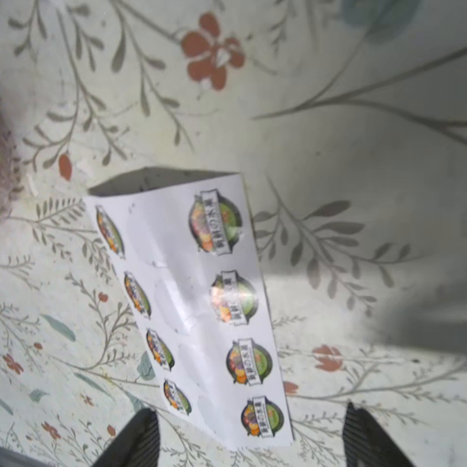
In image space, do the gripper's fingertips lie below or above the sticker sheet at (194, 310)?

In the photo, the gripper's fingertips are below the sticker sheet at (194, 310).

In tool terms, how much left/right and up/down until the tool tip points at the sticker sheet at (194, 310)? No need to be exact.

The offset is 0.03 m to the left and 0.00 m up.

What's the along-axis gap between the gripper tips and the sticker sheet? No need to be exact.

Estimated 0.05 m.

